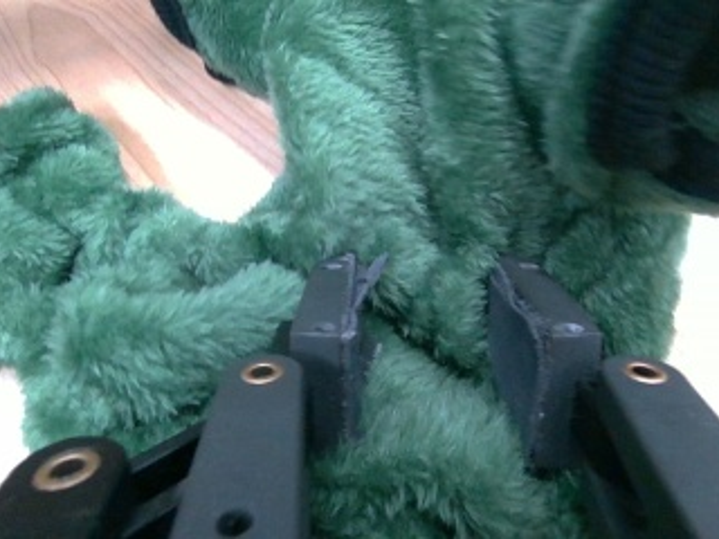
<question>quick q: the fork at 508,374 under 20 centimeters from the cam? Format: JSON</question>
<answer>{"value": null}</answer>
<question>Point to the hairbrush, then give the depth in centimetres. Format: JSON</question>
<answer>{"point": null, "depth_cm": null}</answer>
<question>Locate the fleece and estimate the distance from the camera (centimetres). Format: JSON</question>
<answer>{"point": [403, 169], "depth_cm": 9.8}</answer>
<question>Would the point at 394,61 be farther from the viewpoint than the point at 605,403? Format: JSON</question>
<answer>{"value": true}</answer>
